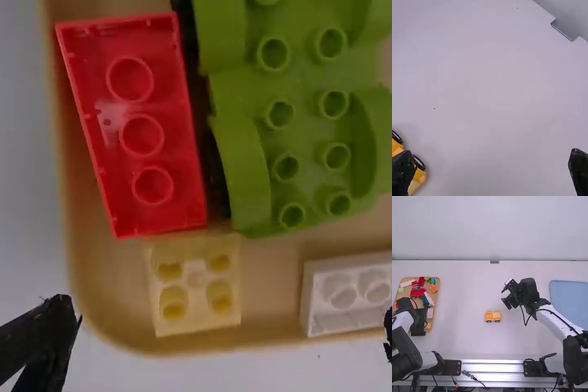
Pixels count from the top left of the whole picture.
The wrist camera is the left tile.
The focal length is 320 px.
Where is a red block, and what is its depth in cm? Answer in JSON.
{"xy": [136, 122], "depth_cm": 9.4}
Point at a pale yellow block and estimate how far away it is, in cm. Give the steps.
Location: (195, 284)
Edge pixels: (149, 288), (239, 275)
Apparent size = sqrt((239 - 149)**2 + (288 - 275)**2) = 91 px
Physical size ~ 3.2 cm
Distance = focal length * physical size / apparent size = 320 * 3.2 / 91 = 11.3 cm
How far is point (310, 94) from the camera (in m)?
0.09
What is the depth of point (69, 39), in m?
0.09
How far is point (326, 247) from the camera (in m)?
0.14
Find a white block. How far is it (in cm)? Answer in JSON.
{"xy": [368, 287], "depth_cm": 13.8}
